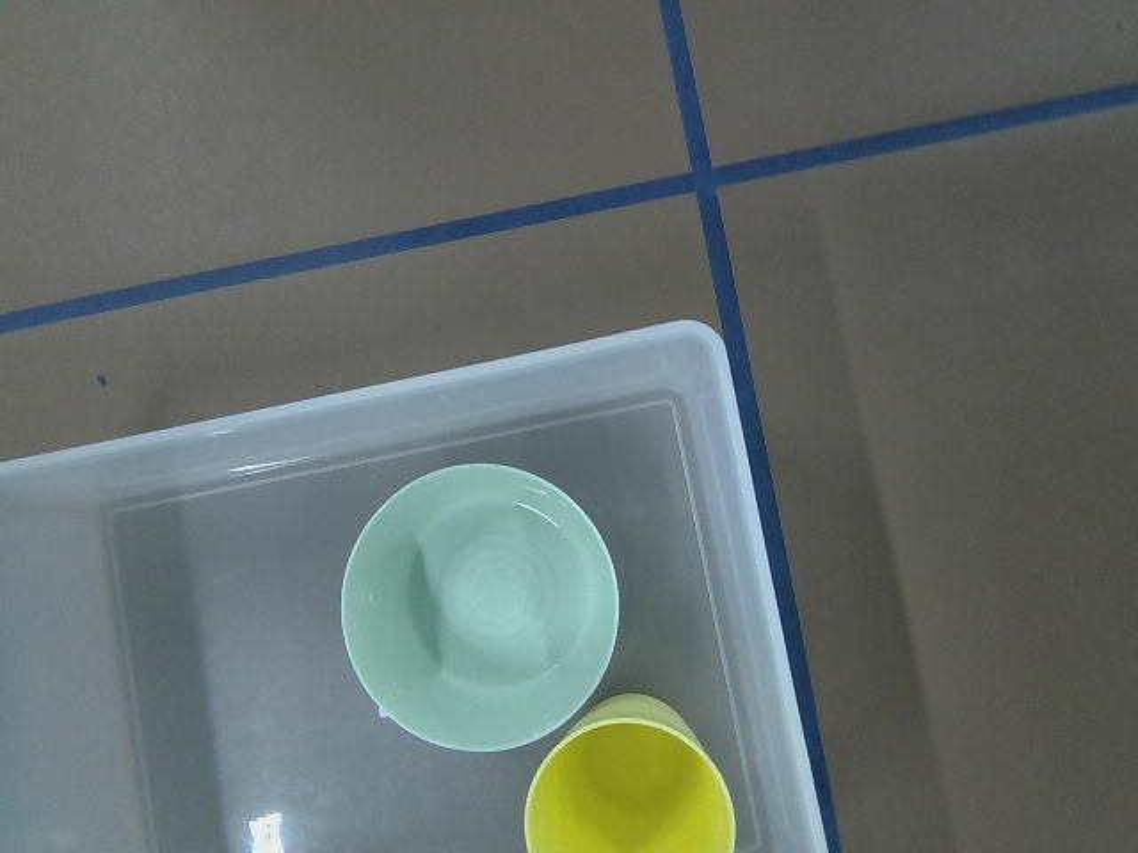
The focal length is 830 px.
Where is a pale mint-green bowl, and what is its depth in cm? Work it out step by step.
Pixel: (480, 605)
Edge pixels: (480, 464), (480, 750)
Size in the image = 750 - 464 = 286 px
Physical size ≈ 12.2 cm
Depth = focal length · physical size / size in the image = 830 · 12.2 / 286 = 35.4 cm
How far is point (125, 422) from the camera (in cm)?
41.5
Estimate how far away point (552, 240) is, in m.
0.403
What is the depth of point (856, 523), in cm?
38.1
